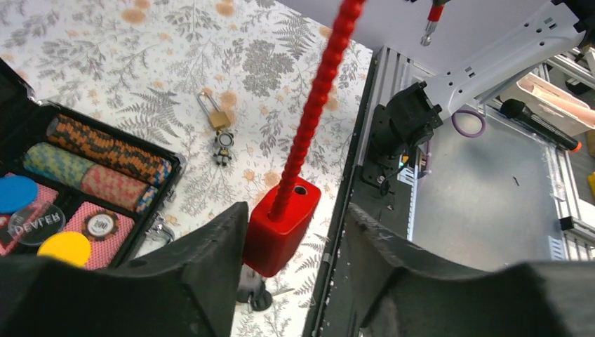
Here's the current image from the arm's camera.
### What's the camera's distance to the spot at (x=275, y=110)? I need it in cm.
56.6 centimetres.

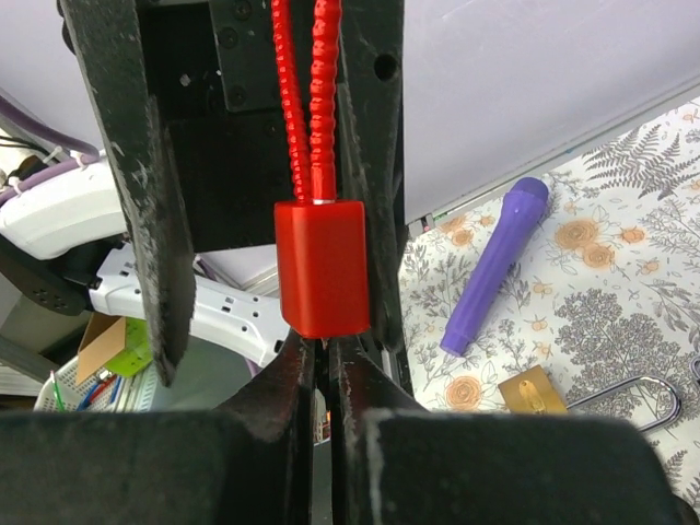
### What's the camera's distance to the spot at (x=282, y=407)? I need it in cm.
7.8 centimetres.

